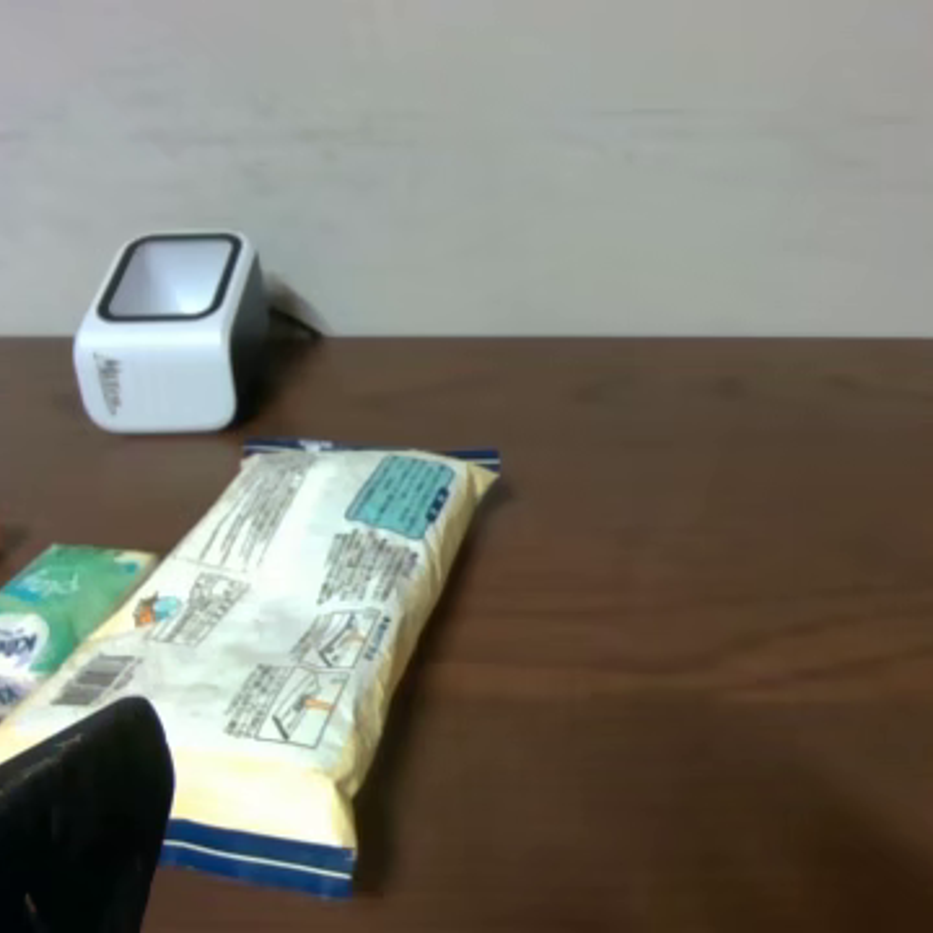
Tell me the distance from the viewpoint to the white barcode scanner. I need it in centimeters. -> Depth: 46.5 centimeters.
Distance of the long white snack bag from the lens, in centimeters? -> Around 29.1 centimeters.
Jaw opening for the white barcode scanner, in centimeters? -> It's about 10.3 centimeters across.
